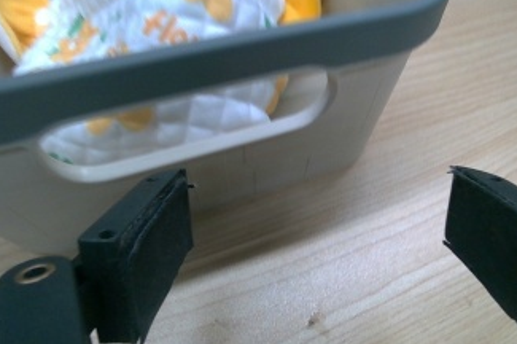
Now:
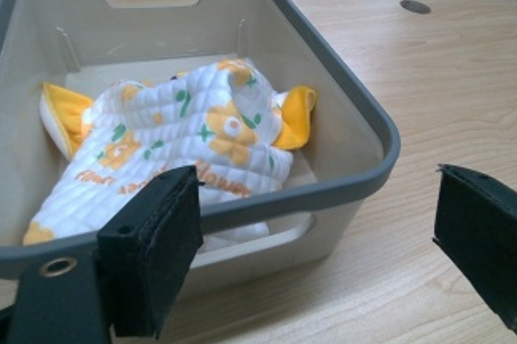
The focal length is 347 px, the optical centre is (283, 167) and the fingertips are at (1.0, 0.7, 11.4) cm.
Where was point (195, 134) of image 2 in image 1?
out of view
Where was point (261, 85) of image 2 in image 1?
out of view
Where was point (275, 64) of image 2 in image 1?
out of view
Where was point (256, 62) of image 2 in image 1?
out of view
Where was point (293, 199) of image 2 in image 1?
[300, 42]
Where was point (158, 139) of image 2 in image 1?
[116, 13]
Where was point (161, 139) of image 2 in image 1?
[119, 12]
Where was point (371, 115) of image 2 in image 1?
out of view
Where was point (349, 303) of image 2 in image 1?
[382, 218]
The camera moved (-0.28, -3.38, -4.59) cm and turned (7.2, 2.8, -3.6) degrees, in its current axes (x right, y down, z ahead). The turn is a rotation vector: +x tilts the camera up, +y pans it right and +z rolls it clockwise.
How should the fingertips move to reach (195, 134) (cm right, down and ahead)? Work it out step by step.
Same point in image 1: out of view, so can't triangulate
Depth by eye ≈ 15.8 cm
Right of the camera = (x - centre x) * depth / focal length = (195 - 283) * 15.8 / 347 = -4.0 cm
Down from the camera = (y - centre y) * depth / focal length = (134 - 167) * 15.8 / 347 = -1.5 cm
Offset = (right, down, depth) - fingertips = (-4.0, -1.5, 15.8) - (1.0, 0.7, 11.4) = (-5.0, -2.2, 4.4) cm
Between the fingers? no
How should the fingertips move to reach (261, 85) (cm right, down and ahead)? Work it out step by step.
Same point in image 1: out of view, so can't triangulate
Depth by eye ≈ 20.1 cm
Right of the camera = (x - centre x) * depth / focal length = (261 - 283) * 20.1 / 347 = -1.3 cm
Down from the camera = (y - centre y) * depth / focal length = (85 - 167) * 20.1 / 347 = -4.7 cm
Offset = (right, down, depth) - fingertips = (-1.3, -4.7, 20.1) - (1.0, 0.7, 11.4) = (-2.3, -5.4, 8.7) cm
Between the fingers? no
